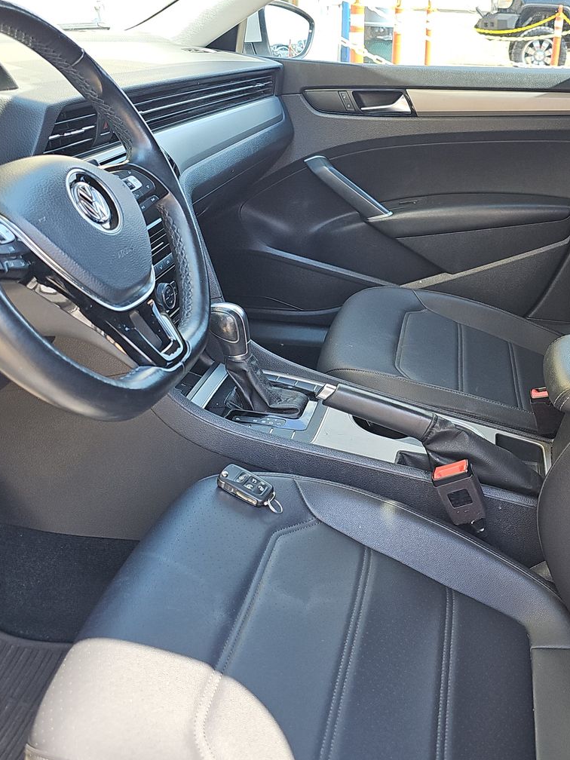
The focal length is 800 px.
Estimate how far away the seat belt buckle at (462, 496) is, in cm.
100.7
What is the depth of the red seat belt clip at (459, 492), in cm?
100.7
